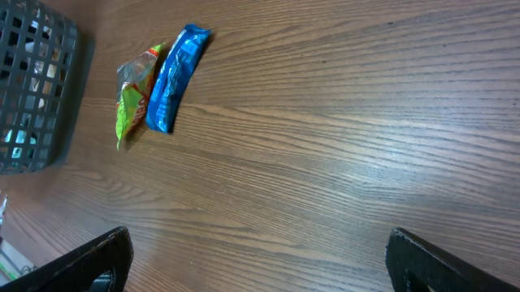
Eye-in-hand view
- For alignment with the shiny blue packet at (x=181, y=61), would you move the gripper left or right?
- Left
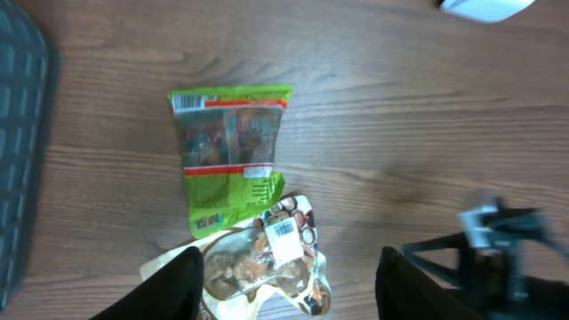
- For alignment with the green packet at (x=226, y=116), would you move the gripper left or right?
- Left
